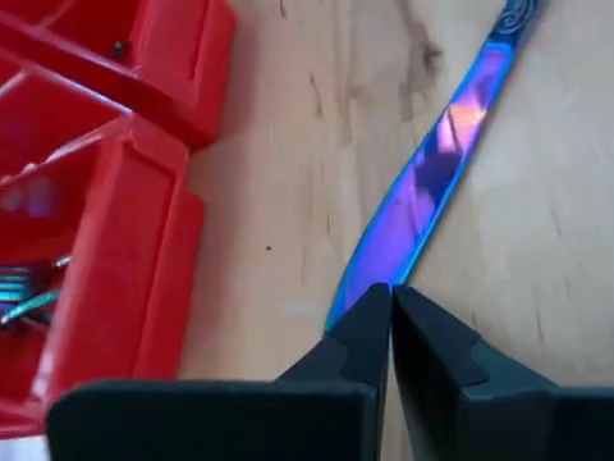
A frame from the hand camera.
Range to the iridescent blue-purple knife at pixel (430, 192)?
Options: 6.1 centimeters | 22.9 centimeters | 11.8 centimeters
11.8 centimeters

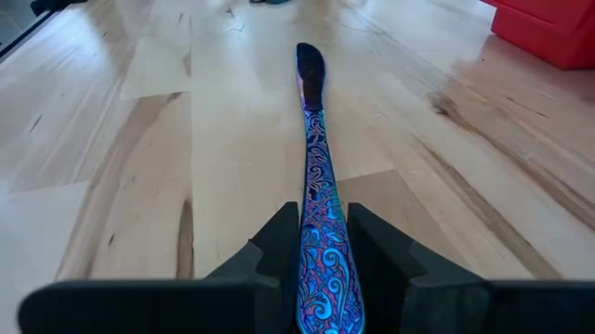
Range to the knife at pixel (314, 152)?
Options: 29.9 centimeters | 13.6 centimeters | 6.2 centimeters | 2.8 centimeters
13.6 centimeters

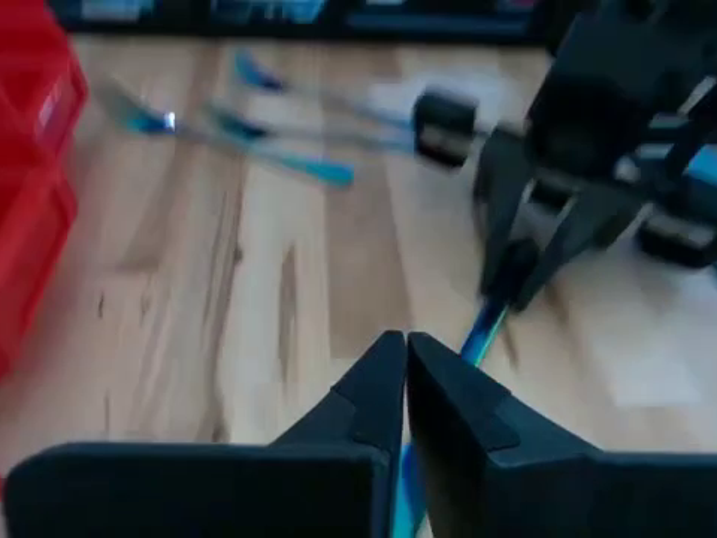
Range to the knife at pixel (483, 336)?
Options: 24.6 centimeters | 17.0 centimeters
24.6 centimeters

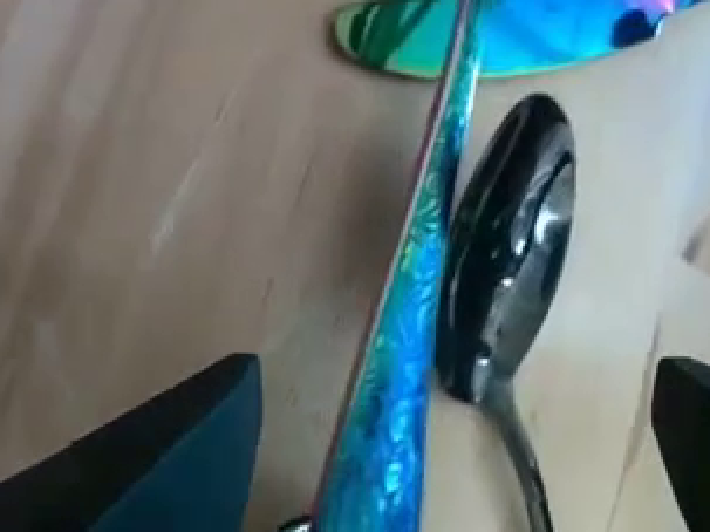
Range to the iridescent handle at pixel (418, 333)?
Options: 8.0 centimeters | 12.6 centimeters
12.6 centimeters

